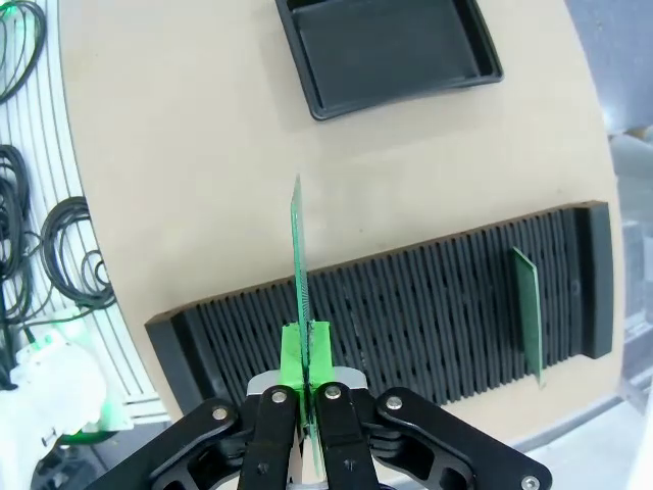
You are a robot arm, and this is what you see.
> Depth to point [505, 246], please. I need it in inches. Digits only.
13
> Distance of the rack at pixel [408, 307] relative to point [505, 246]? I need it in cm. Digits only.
11
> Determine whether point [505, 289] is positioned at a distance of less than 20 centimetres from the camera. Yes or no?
No
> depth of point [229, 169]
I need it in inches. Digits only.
13
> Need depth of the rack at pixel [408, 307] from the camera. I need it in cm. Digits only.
35
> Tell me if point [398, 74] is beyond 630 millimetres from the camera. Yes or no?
No
